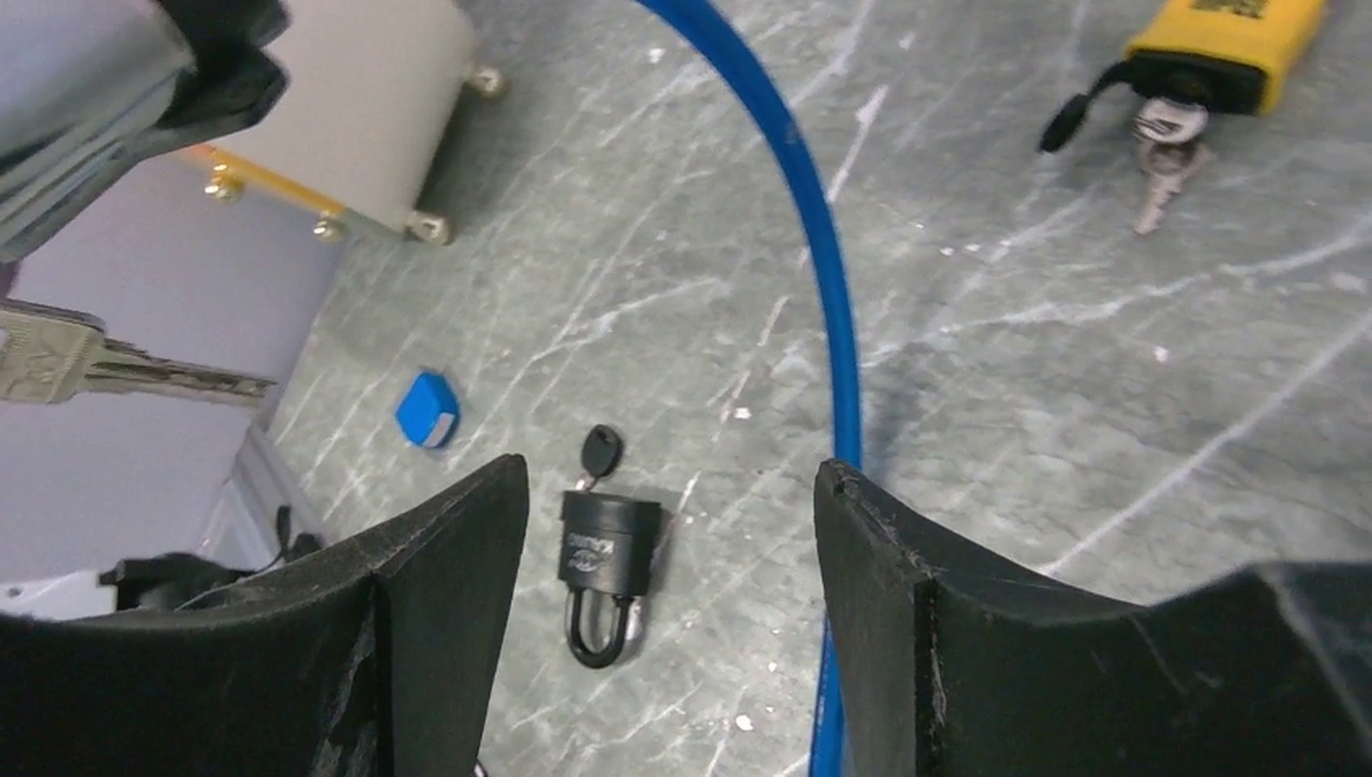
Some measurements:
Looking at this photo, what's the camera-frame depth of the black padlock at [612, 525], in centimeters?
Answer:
35.2 cm
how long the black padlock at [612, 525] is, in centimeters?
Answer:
8.9 cm
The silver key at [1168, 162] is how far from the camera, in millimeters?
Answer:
259 mm
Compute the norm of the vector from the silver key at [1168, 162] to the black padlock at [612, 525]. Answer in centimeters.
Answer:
28.3 cm
